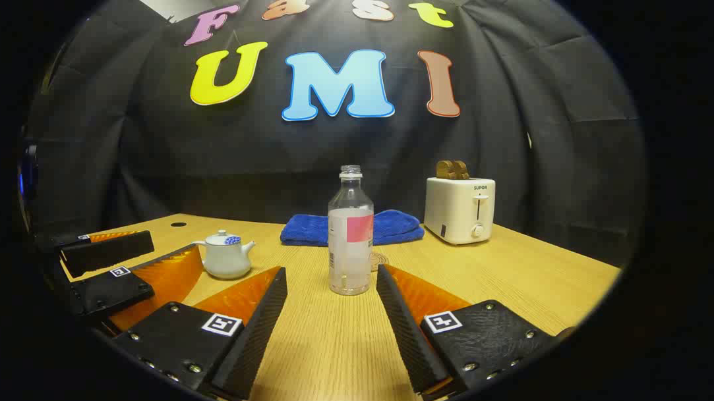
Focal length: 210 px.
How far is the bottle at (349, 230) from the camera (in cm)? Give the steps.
Physical size ~ 5.3 cm
Edges: (328, 230), (373, 230)
Size in the image = 373 - 328 = 45 px
Distance from the camera = focal length * physical size / size in the image = 210 * 5.3 / 45 = 24.7 cm
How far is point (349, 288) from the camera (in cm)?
24.9
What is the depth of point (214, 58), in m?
0.62
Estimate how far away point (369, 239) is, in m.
0.24
